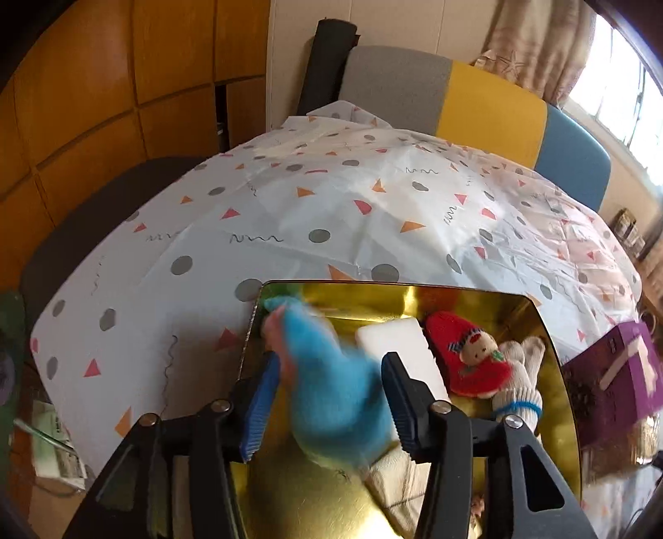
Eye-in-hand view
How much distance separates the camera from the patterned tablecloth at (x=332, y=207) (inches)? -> Depth: 14.0 inches.
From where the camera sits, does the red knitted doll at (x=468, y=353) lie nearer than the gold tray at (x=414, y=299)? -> yes
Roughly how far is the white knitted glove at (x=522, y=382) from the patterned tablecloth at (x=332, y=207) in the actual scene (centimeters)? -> Around 32.1 centimeters, point to point.
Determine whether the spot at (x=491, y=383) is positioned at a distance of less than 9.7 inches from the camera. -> yes
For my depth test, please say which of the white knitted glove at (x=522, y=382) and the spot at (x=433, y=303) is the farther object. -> The spot at (x=433, y=303) is more distant.
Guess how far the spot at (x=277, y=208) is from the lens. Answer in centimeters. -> The spot at (x=277, y=208) sits about 34.6 centimeters away.
